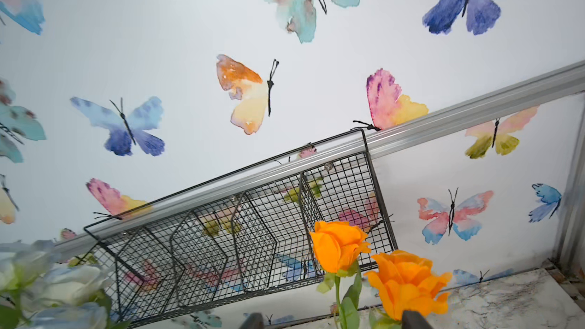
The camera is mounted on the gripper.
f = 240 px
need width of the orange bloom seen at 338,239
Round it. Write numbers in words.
six centimetres

